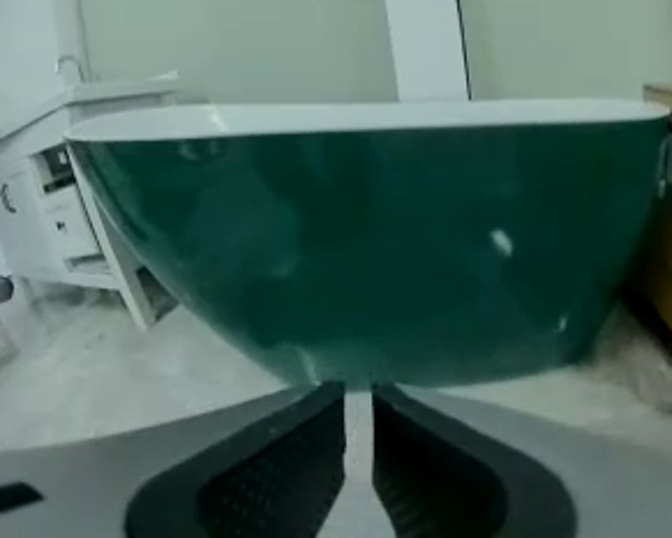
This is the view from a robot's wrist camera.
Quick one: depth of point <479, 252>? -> 47.9 cm, roughly.
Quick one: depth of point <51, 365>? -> 102.3 cm, roughly.
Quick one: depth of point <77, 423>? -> 78.5 cm, roughly.
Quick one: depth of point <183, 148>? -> 43.2 cm, roughly.
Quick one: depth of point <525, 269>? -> 49.2 cm, roughly.
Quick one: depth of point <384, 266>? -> 50.8 cm, roughly.
